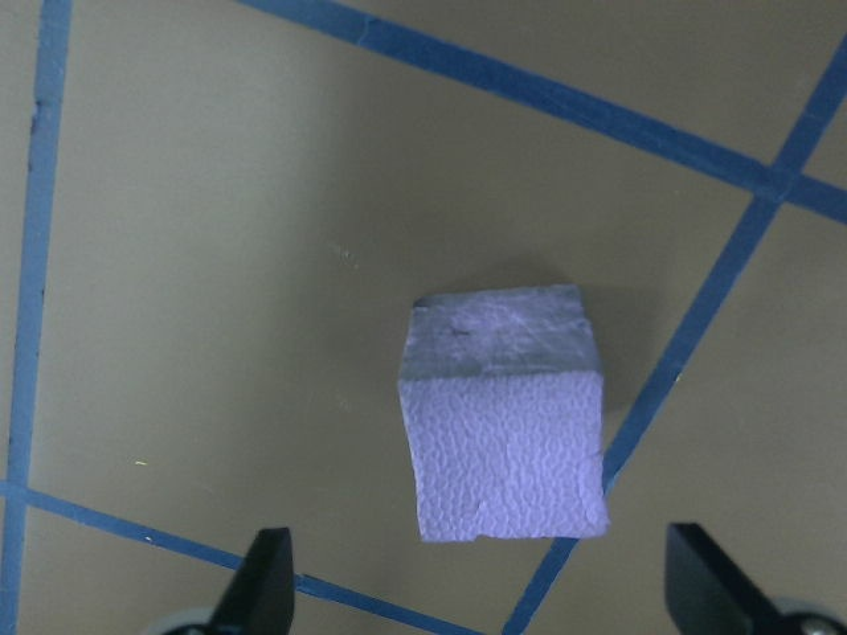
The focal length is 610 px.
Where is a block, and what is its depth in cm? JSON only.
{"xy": [500, 382], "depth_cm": 16.7}
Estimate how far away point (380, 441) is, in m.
0.252
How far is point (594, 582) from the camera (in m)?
0.273
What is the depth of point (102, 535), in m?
0.287
